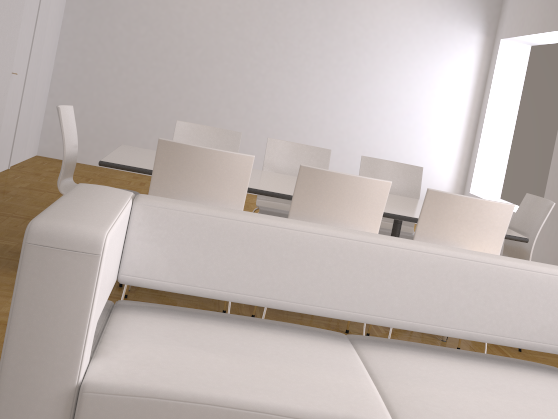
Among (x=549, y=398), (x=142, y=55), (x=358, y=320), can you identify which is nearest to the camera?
(x=549, y=398)

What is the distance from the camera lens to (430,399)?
239cm

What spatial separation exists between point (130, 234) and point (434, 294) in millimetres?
957

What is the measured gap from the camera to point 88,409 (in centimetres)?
211

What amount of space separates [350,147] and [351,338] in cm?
810

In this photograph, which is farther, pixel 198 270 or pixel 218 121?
pixel 218 121

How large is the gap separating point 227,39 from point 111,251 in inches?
339

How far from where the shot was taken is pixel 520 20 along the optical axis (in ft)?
32.8

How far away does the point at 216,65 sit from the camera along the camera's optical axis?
1061 centimetres

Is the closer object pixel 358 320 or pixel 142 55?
pixel 358 320

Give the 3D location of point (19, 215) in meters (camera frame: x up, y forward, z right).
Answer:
(-0.04, 6.71, -1.91)

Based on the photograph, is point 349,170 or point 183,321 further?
point 349,170

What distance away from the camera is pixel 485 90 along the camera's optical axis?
1088 centimetres

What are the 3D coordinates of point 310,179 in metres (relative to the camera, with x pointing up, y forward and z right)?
(0.15, 4.40, 0.16)

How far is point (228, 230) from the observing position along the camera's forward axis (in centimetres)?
274

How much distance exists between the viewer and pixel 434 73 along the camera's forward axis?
10.8 m

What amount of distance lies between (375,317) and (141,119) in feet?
26.9

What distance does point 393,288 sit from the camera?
9.13 feet

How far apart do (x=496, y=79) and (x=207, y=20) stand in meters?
3.59

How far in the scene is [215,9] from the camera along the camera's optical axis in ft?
34.5

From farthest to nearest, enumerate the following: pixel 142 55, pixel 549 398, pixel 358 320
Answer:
pixel 142 55 > pixel 358 320 > pixel 549 398

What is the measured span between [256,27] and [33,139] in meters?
2.88

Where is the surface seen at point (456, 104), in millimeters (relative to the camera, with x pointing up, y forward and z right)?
(1308, 10911, 2218)
